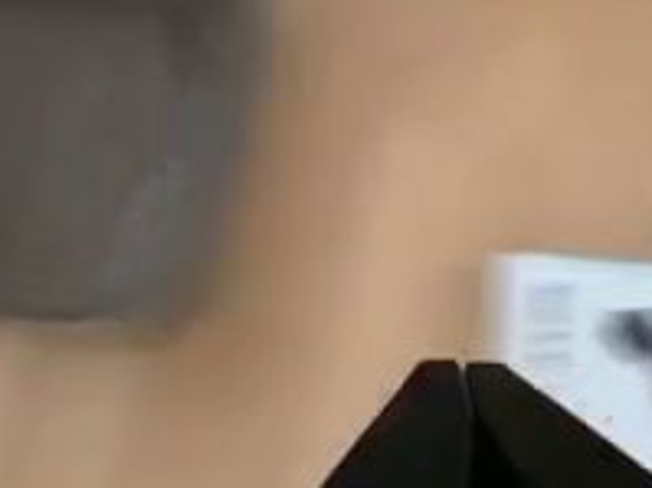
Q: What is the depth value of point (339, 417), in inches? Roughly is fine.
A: 11 in
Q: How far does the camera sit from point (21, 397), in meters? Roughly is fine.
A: 0.29 m
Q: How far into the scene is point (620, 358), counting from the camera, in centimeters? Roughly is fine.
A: 26 cm
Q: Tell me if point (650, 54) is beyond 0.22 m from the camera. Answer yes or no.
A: yes
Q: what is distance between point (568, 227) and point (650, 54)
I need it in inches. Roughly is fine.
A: 2 in
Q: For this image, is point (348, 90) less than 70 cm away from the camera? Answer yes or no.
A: yes
